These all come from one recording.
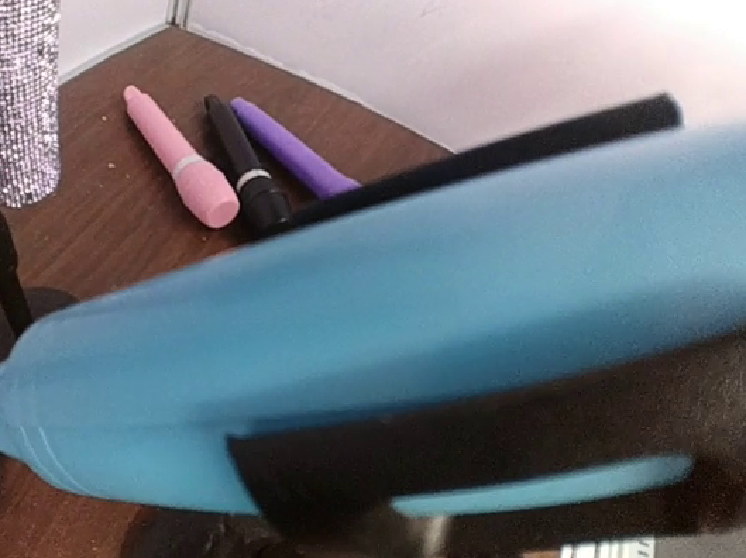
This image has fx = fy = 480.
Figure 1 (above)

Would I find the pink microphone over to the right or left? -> left
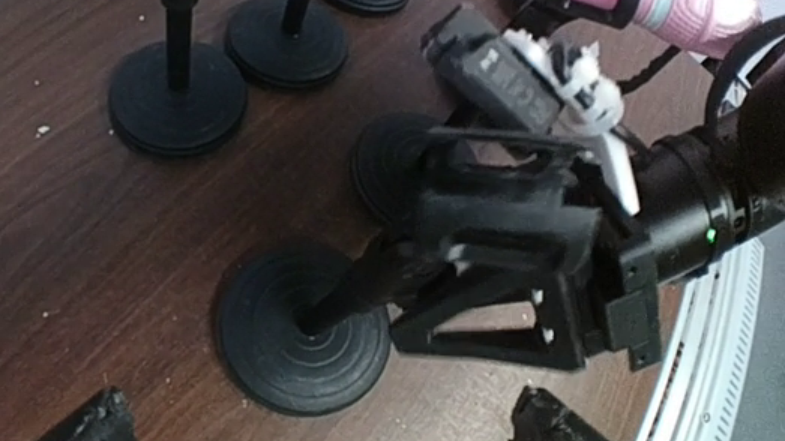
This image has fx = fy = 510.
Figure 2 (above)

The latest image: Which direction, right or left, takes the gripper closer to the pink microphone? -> right
